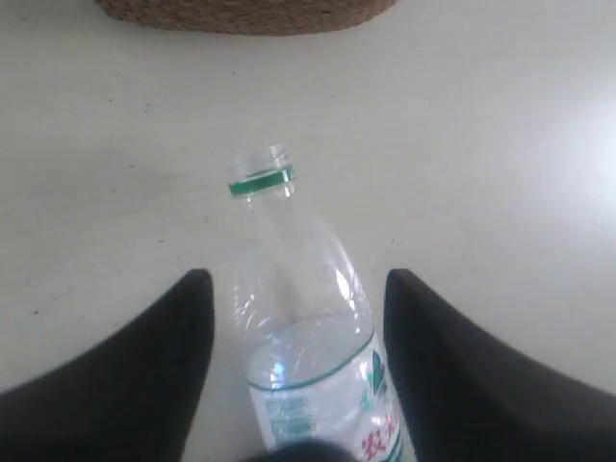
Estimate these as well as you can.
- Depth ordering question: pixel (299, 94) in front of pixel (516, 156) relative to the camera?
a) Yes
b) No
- a
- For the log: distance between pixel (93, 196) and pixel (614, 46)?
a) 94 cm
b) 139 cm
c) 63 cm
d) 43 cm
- d
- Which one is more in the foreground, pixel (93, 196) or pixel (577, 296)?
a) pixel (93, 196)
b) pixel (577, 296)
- a
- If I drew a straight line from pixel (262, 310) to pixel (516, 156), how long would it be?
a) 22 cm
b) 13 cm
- a
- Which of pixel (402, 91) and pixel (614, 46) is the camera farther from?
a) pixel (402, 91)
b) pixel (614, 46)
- b
